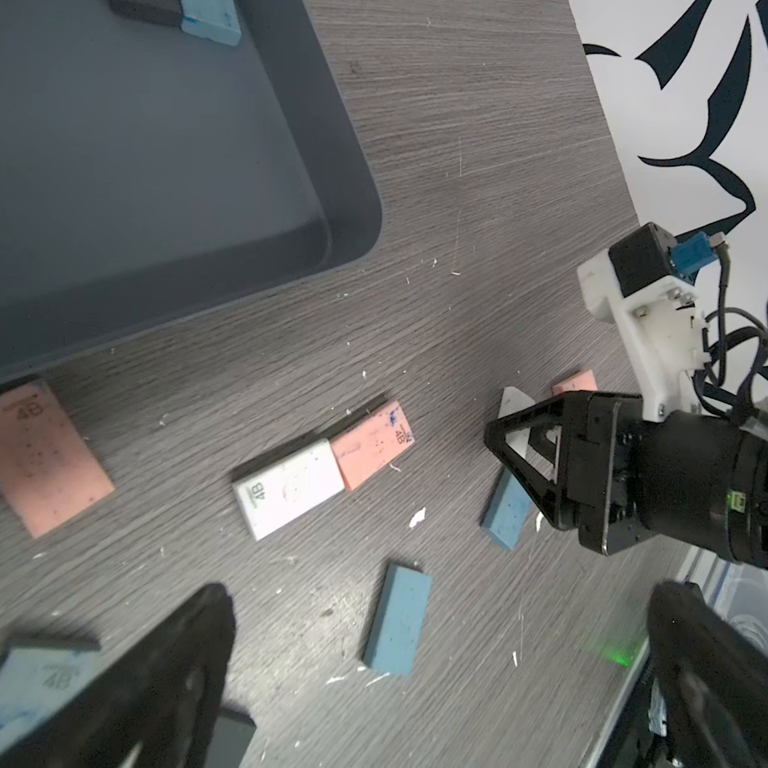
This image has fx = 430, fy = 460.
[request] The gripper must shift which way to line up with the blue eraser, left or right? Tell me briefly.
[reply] Left, no doubt.
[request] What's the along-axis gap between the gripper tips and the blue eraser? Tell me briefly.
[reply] 3.2 inches or so.
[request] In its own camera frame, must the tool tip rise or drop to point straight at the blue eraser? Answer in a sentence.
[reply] Head down to aim at the blue eraser.
